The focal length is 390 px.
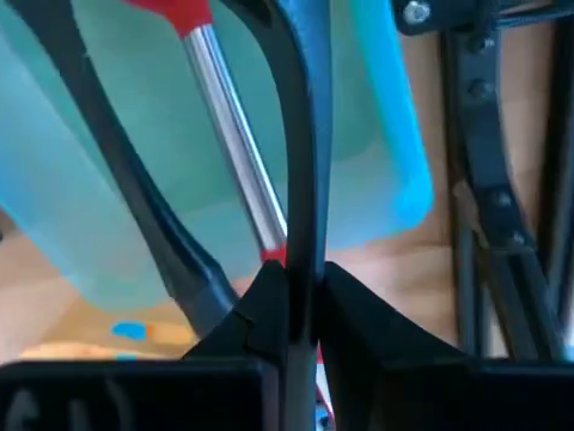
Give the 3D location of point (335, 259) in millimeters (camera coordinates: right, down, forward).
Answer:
(34, 31, 279)

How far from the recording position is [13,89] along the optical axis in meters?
0.21

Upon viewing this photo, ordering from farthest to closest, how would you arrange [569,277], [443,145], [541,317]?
[569,277]
[443,145]
[541,317]

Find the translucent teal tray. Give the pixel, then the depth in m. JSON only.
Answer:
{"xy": [32, 133], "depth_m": 0.224}

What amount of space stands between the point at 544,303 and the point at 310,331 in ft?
0.51

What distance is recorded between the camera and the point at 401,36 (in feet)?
0.65

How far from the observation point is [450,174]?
0.24m

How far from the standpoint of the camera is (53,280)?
0.952ft

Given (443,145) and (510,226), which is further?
(443,145)

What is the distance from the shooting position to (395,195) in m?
0.25

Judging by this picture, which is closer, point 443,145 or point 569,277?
point 443,145

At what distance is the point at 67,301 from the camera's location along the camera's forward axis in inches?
11.89

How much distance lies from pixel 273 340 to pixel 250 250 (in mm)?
211

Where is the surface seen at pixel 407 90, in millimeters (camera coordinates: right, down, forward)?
(65, -68, 213)

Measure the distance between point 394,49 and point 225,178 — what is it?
0.12 metres

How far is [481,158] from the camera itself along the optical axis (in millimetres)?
196

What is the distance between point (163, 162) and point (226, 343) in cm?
19.3

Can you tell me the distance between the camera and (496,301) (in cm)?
19.8
